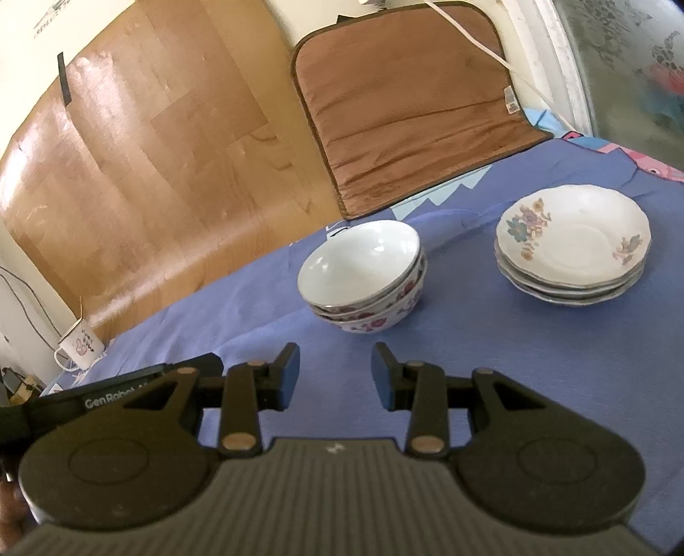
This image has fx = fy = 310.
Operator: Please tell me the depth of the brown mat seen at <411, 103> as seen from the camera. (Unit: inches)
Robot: 17.8
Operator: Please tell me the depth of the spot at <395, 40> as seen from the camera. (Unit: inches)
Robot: 15.7
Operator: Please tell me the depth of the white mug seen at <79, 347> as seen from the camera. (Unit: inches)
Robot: 19.4
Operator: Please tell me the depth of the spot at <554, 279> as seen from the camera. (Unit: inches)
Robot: 5.8
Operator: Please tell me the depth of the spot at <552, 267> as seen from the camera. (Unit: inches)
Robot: 6.7
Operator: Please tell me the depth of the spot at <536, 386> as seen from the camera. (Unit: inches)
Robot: 5.4
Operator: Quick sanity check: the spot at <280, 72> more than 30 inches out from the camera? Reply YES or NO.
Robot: NO
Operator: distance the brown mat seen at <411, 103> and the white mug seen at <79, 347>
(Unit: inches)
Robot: 30.7
